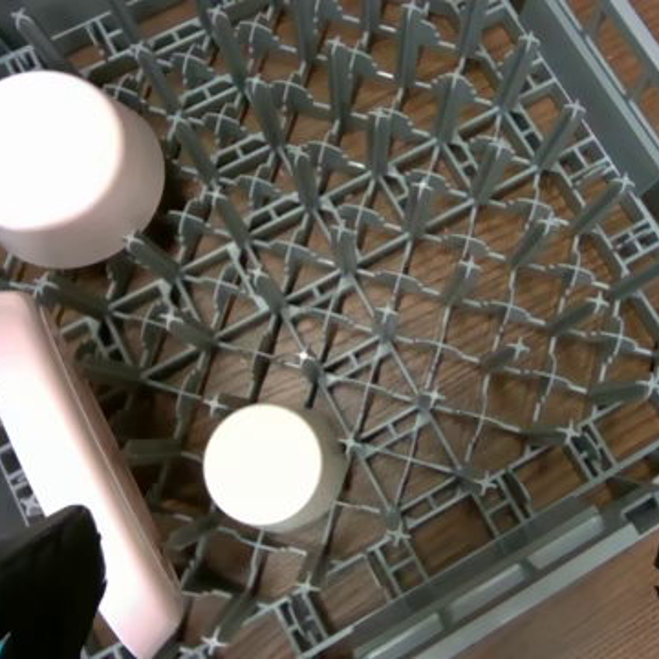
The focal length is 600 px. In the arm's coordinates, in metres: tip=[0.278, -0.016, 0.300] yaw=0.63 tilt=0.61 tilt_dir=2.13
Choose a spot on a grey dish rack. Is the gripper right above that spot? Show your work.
Grey dish rack: pixel (628, 339)
Spot straight below the gripper: (361, 461)
Gap right in the image ~ 0.174 m
Gap up in the image ~ 0.079 m
Image right, in the arm's axes = (cos(yaw), sin(yaw)) = (cos(0.63), sin(0.63)) = (0.808, 0.589)
Image up, in the arm's axes = (-sin(yaw), cos(yaw)) = (-0.589, 0.808)
Move = gap right * image right + gap up * image up = 0.174 * (0.808, 0.589) + 0.079 * (-0.589, 0.808) = (0.094, 0.166) m
Goal = tip + move = (0.278, -0.016) + (0.094, 0.166) = (0.372, 0.150) m
Distance to move = sqrt(0.094**2 + 0.166**2) = 0.191 m
Lined up (within 0.02 m)? 0.191 >= 0.02, so no
